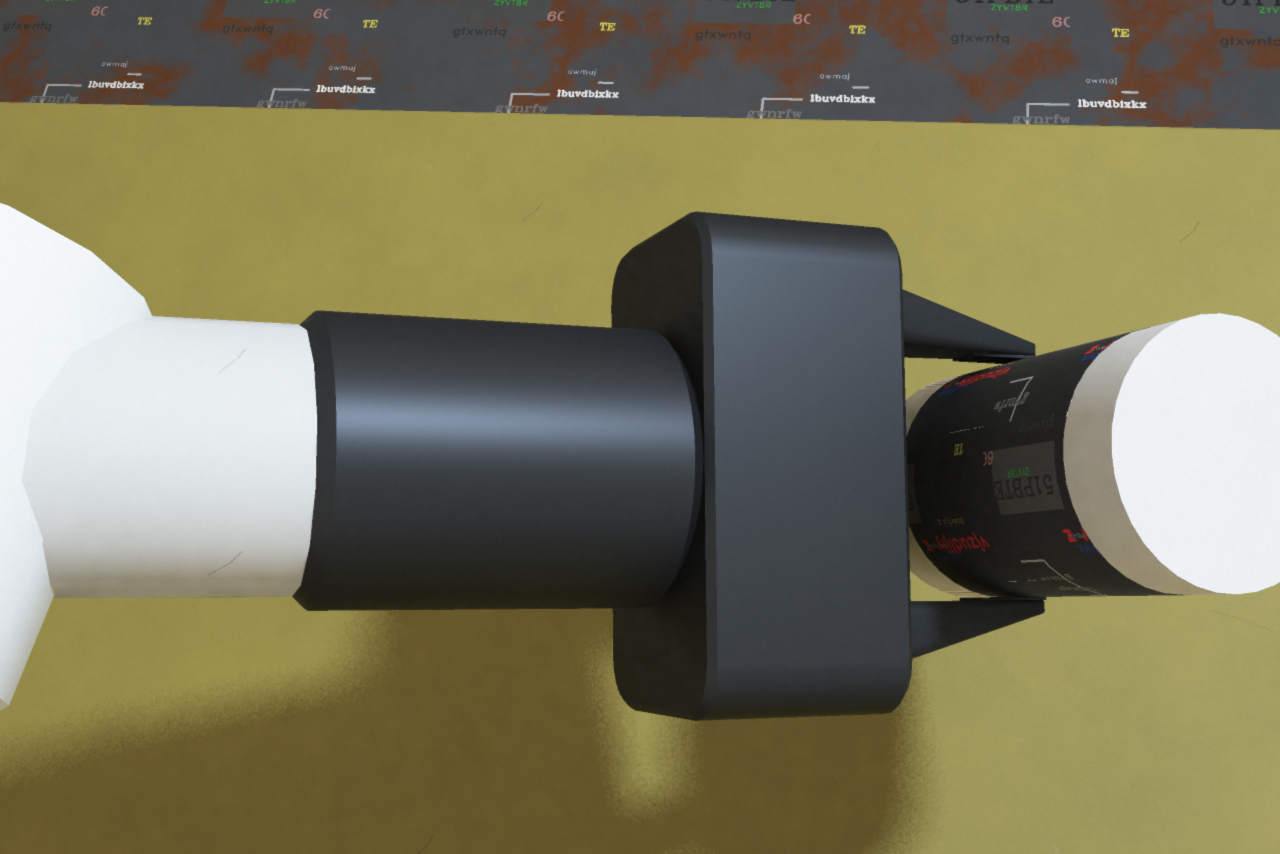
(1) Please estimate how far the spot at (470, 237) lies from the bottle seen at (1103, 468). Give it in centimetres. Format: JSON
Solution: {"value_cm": 28.8}
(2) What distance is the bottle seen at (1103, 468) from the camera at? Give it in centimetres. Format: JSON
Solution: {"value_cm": 29.7}
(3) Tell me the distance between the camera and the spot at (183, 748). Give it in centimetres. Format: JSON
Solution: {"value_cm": 46.8}
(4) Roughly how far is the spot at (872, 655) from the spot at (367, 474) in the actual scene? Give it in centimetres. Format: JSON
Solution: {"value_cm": 10.7}
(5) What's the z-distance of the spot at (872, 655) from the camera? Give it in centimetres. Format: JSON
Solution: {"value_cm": 31.4}
